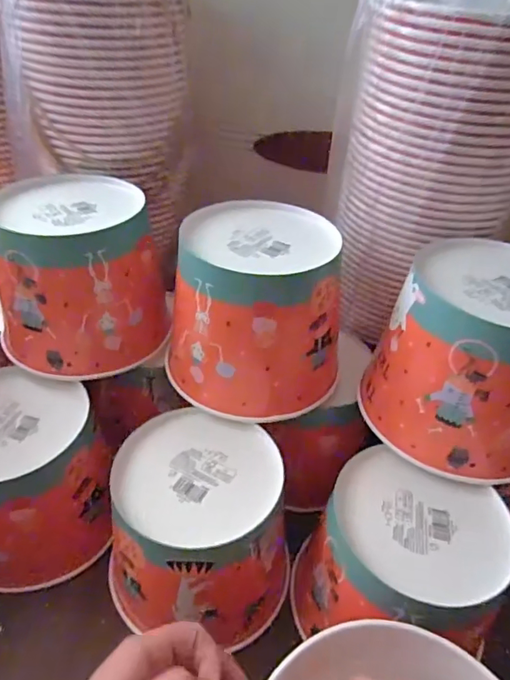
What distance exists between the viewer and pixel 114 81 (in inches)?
17.82

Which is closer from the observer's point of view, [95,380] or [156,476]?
[156,476]

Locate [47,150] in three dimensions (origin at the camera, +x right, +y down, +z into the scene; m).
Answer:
(-0.208, -0.191, 0.495)

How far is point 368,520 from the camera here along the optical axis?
0.366m

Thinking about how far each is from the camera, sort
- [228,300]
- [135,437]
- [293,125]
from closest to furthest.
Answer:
1. [228,300]
2. [135,437]
3. [293,125]

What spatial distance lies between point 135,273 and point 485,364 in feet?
0.963

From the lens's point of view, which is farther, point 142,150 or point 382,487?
point 142,150

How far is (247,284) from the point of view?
360 millimetres

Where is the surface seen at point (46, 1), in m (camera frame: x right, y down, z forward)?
(-0.173, -0.282, 0.410)

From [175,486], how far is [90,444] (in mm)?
96

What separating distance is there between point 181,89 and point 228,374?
11.74 inches

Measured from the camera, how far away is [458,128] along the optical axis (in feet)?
1.221

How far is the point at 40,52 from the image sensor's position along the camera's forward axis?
17.32 inches

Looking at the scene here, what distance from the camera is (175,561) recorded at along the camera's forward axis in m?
0.343

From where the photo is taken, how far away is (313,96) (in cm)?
54.1

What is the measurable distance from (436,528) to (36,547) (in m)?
0.333

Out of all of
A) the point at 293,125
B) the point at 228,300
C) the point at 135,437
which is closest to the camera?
the point at 228,300

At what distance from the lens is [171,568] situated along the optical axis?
0.346m

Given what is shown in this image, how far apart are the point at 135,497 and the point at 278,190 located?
378 mm

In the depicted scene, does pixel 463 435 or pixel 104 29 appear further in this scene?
pixel 104 29

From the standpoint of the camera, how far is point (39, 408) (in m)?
0.435

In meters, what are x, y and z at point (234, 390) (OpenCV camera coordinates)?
(-0.017, 0.043, 0.412)

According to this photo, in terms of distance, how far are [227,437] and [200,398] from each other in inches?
1.60
